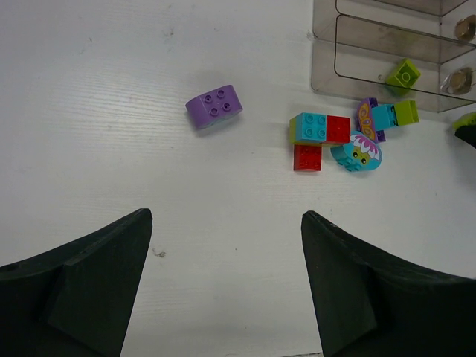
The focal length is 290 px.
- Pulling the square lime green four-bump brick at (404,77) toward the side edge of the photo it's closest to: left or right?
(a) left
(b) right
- b
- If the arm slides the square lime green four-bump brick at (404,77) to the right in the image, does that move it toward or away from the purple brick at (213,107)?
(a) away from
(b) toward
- a
